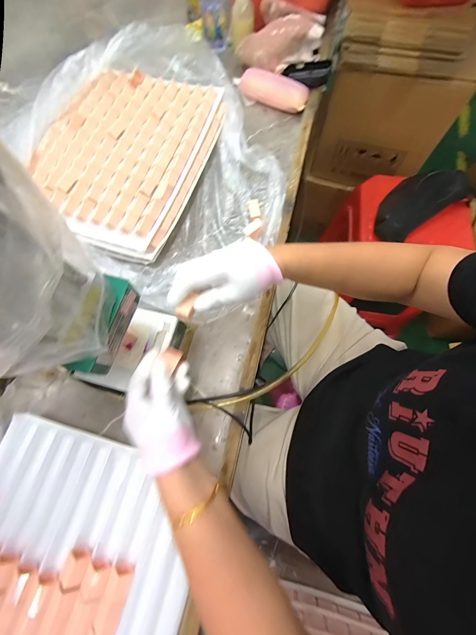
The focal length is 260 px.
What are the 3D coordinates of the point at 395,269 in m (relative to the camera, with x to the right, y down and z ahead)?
(0.201, -0.061, 0.330)

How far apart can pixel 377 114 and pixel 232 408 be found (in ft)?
2.721

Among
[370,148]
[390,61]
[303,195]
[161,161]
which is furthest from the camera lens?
[303,195]

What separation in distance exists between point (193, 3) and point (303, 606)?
129.5 cm

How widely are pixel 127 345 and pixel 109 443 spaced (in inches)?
5.59

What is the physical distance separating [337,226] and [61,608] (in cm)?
119.2

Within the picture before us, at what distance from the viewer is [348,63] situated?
1.935 feet

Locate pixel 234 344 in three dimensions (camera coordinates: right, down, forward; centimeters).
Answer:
(-0.6, 4.4, 42.3)

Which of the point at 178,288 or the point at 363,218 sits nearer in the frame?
the point at 178,288

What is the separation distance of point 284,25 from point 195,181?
39.5 centimetres

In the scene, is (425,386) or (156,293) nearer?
(425,386)

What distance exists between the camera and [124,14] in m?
0.663

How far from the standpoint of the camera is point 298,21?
530 millimetres

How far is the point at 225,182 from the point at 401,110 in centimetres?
53.1

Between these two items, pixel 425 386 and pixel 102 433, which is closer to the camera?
pixel 425 386

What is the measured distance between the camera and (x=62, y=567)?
1.101 feet

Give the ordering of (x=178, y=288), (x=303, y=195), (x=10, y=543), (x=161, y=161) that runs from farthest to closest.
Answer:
(x=303, y=195) > (x=161, y=161) > (x=10, y=543) > (x=178, y=288)

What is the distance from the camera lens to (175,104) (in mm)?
511

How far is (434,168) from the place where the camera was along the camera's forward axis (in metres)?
1.485

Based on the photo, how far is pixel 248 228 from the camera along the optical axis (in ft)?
1.522

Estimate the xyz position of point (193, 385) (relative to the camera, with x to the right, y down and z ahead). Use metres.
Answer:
(-0.070, 0.106, 0.406)

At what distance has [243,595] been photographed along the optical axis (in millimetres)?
230

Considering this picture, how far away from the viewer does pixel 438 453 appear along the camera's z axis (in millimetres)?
219
